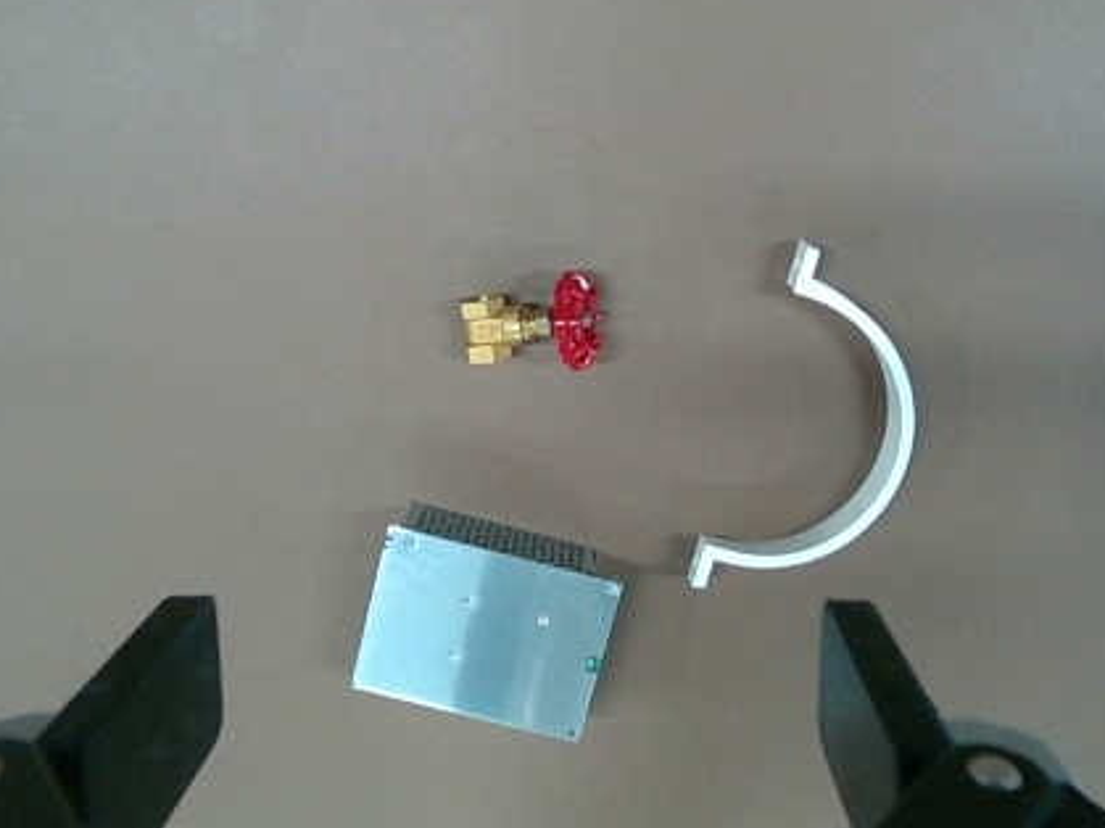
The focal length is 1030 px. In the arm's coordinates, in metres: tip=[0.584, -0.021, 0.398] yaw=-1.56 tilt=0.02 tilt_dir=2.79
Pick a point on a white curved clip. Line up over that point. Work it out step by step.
White curved clip: pixel (900, 423)
Going straight down, the gripper lands at: (569, 316)
Offset right in the image ≈ 0.176 m
Offset up in the image ≈ -0.064 m
Image right, in the arm's axes = (cos(yaw), sin(yaw)) = (cos(-1.56), sin(-1.56)) = (0.011, -1.000)
Image up, in the arm's axes = (-sin(yaw), cos(yaw)) = (1.000, 0.011)
Move = offset right × image right + offset up × image up = 0.176 × (0.011, -1.000) + (-0.064) × (1.000, 0.011) = (-0.062, -0.177) m
New position = tip + move = (0.584, -0.021) + (-0.062, -0.177) = (0.522, -0.198) m
Distance to move = √((-0.062)² + (-0.177)²) = 0.188 m
Lined up before moving (within 0.02 m)? 0.188 ≥ 0.02, so no
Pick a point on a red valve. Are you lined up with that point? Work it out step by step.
Red valve: pixel (544, 325)
Going straight down, the gripper lands at: (569, 316)
Offset right in the image ≈ -0.014 m
Offset up in the image ≈ -0.007 m
Image right, in the arm's axes = (cos(yaw), sin(yaw)) = (cos(-1.56), sin(-1.56)) = (0.011, -1.000)
Image up, in the arm's axes = (-sin(yaw), cos(yaw)) = (1.000, 0.011)
Move = offset right × image right + offset up × image up = -0.014 × (0.011, -1.000) + (-0.007) × (1.000, 0.011) = (-0.007, 0.014) m
New position = tip + move = (0.584, -0.021) + (-0.007, 0.014) = (0.577, -0.007) m
Distance to move = √((-0.007)² + 0.014²) = 0.016 m
Lined up (within 0.02 m)? 0.016 < 0.02, so yes
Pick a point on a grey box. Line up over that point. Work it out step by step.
Grey box: pixel (491, 623)
Going straight down, the gripper lands at: (569, 316)
Offset right in the image ≈ -0.046 m
Offset up in the image ≈ -0.169 m
Image right, in the arm's axes = (cos(yaw), sin(yaw)) = (cos(-1.56), sin(-1.56)) = (0.011, -1.000)
Image up, in the arm's axes = (-sin(yaw), cos(yaw)) = (1.000, 0.011)
Move = offset right × image right + offset up × image up = -0.046 × (0.011, -1.000) + (-0.169) × (1.000, 0.011) = (-0.170, 0.044) m
New position = tip + move = (0.584, -0.021) + (-0.170, 0.044) = (0.414, 0.023) m
Distance to move = √((-0.170)² + 0.044²) = 0.176 m
Lined up before moving (within 0.02 m)? 0.176 ≥ 0.02, so no
